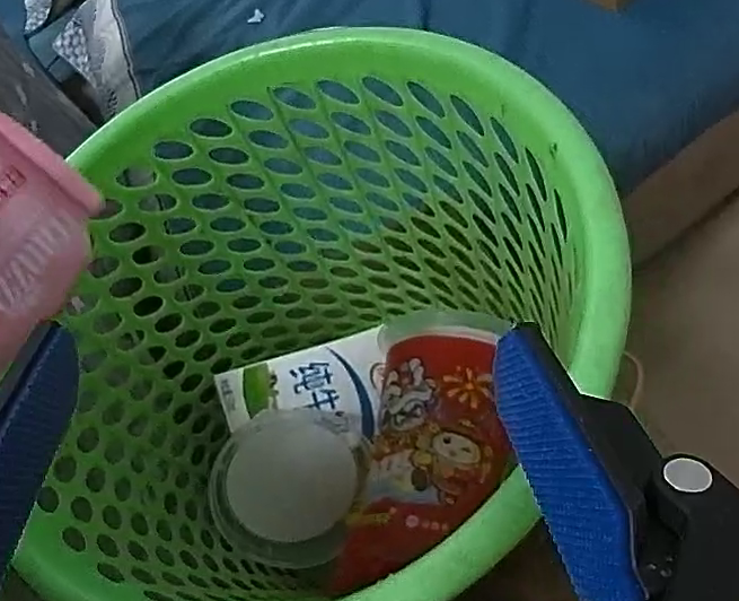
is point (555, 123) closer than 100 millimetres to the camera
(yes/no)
no
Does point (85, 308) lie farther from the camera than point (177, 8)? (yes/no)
no
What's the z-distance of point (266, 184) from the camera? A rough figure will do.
~369 millimetres
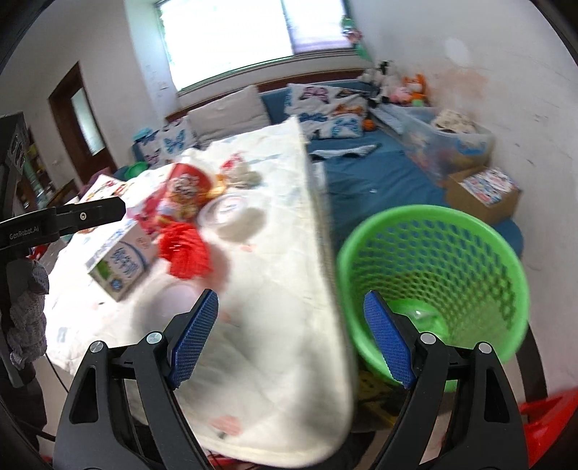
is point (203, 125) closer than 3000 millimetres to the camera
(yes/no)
yes
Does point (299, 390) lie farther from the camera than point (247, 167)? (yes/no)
no
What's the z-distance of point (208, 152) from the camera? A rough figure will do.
~599 millimetres
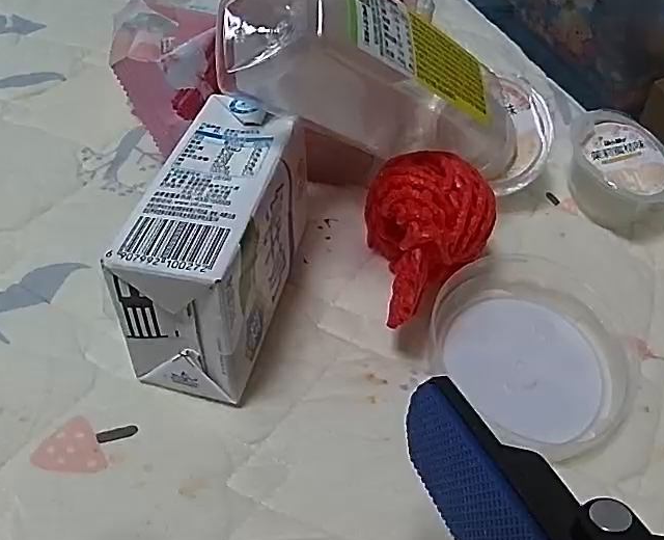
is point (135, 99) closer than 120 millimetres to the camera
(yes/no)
no
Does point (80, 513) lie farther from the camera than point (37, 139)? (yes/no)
no
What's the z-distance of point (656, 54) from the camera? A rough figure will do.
~950 millimetres
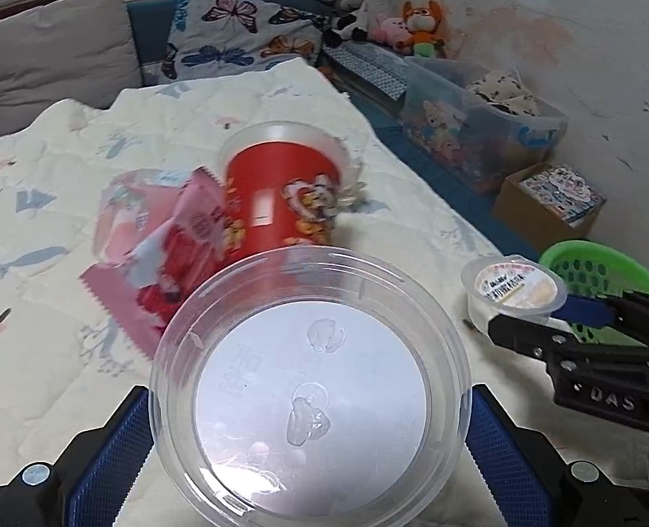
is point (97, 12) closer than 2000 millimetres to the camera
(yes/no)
yes
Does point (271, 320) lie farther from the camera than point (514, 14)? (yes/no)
no
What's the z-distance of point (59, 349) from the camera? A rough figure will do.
~211 millimetres
